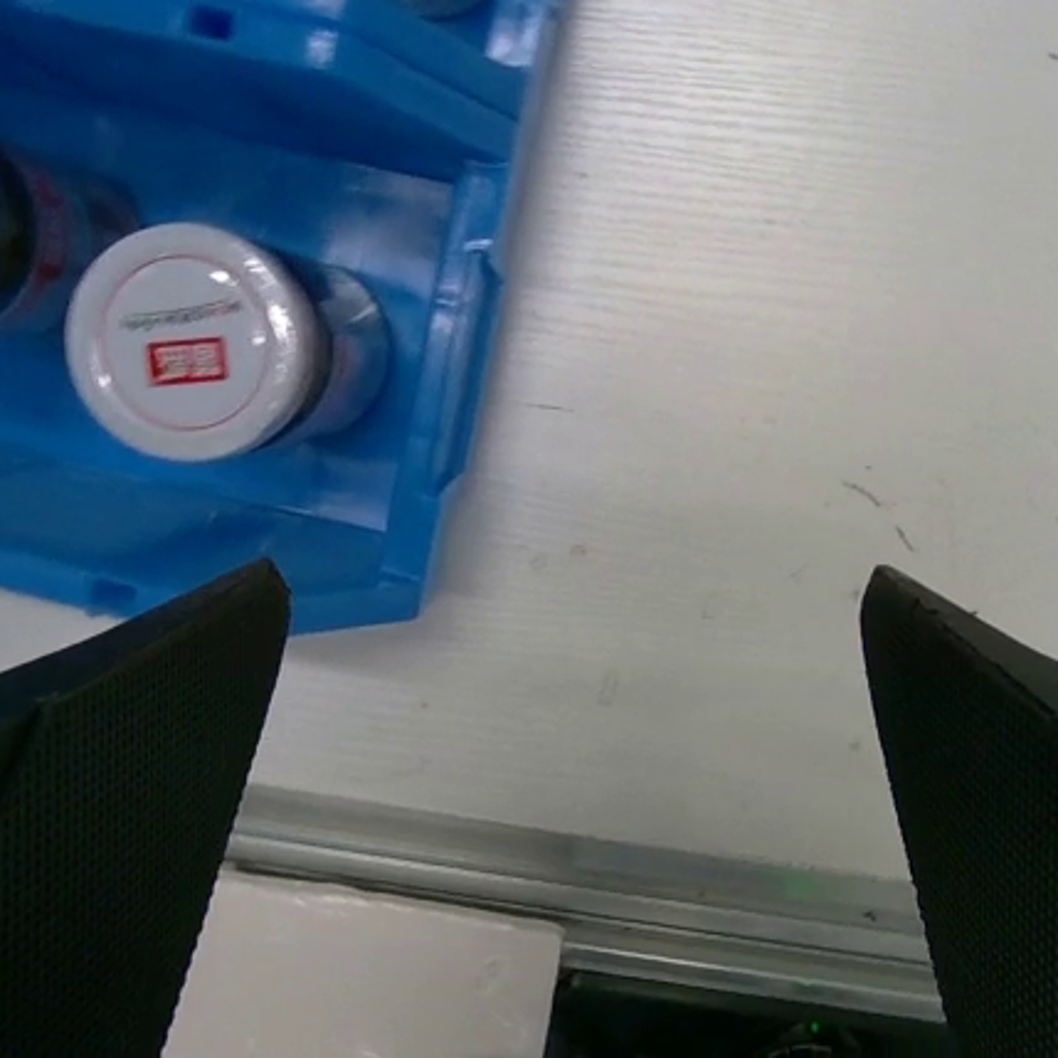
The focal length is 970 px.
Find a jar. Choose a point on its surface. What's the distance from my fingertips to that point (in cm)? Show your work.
Where the fingertips would meet: pixel (571, 588), depth ≈ 14.9 cm
Jar: pixel (203, 353), depth ≈ 24.6 cm
Forward = object depth - fingertip depth = 24.6 - 14.9 = 9.7 cm
Right of the fingertips ≈ -9.8 cm
Down from the fingertips ≈ -4.9 cm
Total distance = √(forward² + right² + down²) = √(9.7² + (-9.8)² + (-4.9)²) = 14.6 cm
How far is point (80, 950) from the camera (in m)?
0.094
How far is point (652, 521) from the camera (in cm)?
34.6
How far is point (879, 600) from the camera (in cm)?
14.0
